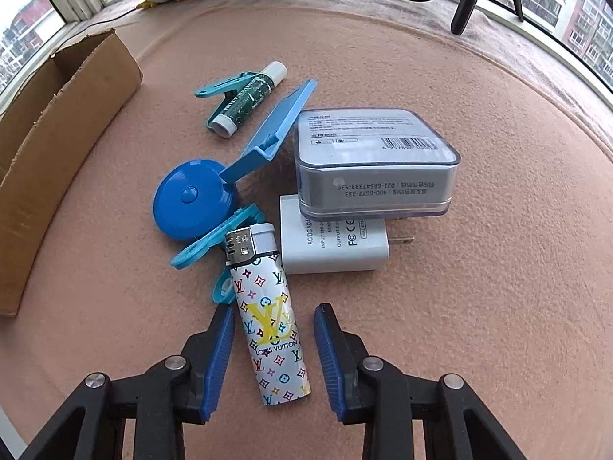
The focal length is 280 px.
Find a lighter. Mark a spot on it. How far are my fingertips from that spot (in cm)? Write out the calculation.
Where the fingertips would meet: pixel (275, 316), depth ≈ 12.9 cm
Lighter: pixel (253, 253), depth ≈ 11.7 cm
Ahead = object depth - fingertip depth = 11.7 - 12.9 = -1.2 cm
Right of the fingertips ≈ -0.9 cm
Down from the fingertips ≈ -3.1 cm
Distance = √(ahead² + right² + down²) = √((-1.2)² + (-0.9)² + (-3.1)²) = 3.4 cm
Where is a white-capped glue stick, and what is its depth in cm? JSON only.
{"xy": [253, 93], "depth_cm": 16.2}
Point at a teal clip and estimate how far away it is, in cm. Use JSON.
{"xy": [231, 85], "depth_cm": 15.9}
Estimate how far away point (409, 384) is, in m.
0.071
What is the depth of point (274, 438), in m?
0.110
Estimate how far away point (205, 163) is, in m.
0.149
